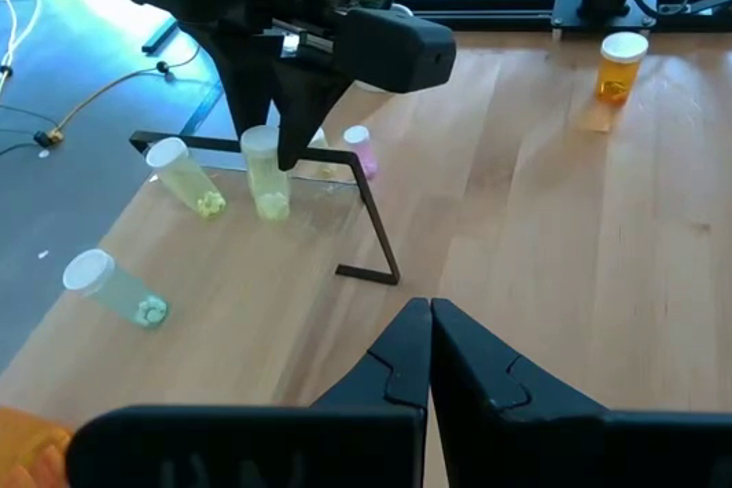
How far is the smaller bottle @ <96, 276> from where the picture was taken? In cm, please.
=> 24.7 cm
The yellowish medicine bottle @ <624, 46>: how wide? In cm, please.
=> 4.1 cm
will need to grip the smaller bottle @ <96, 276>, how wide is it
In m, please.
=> 0.024 m
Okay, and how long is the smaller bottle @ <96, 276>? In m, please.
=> 0.065 m
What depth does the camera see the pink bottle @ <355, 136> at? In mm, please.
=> 487 mm
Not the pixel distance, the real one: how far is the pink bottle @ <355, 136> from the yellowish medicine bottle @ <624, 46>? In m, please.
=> 0.307 m
